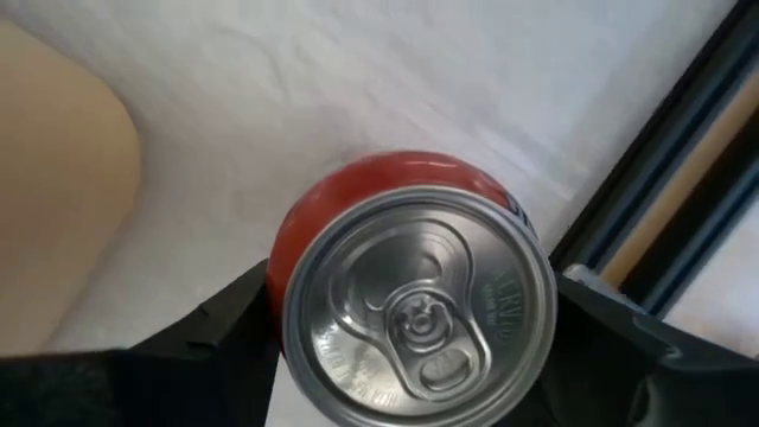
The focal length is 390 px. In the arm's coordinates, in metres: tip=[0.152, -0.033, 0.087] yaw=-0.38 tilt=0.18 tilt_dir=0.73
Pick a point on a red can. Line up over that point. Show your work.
Red can: at (414, 314)
Going straight down, the gripper lands at: (416, 281)
Offset right in the picture ≈ -0.006 m
Offset up in the picture ≈ 0.003 m
Picture right, in the arm's axes = (cos(yaw), sin(yaw)) = (cos(-0.38), sin(-0.38)) = (0.929, -0.371)
Picture up, in the arm's axes = (-sin(yaw), cos(yaw)) = (0.371, 0.929)
Move = offset right · picture right + offset up · picture up = -0.006 · (0.929, -0.371) + 0.003 · (0.371, 0.929) = (-0.004, 0.005) m
Target = tip + move = (0.152, -0.033) + (-0.004, 0.005) = (0.148, -0.028) m
Length of the move = √((-0.004)² + 0.005²) = 0.006 m
Lined up before moving (within 0.02 m)? 0.006 < 0.02, so yes
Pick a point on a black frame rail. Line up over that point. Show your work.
Black frame rail: at (664, 178)
Going straight down, the gripper lands at: (416, 281)
Offset right in the picture ≈ 0.164 m
Offset up in the picture ≈ 0.018 m
Picture right, in the arm's axes = (cos(yaw), sin(yaw)) = (cos(-0.38), sin(-0.38)) = (0.929, -0.371)
Picture up, in the arm's axes = (-sin(yaw), cos(yaw)) = (0.371, 0.929)
Move = offset right · picture right + offset up · picture up = 0.164 · (0.929, -0.371) + 0.018 · (0.371, 0.929) = (0.159, -0.044) m
Target = tip + move = (0.152, -0.033) + (0.159, -0.044) = (0.311, -0.077) m
Length of the move = √(0.159² + (-0.044)²) = 0.165 m
Lined up before moving (within 0.02 m)? 0.165 ≥ 0.02, so no
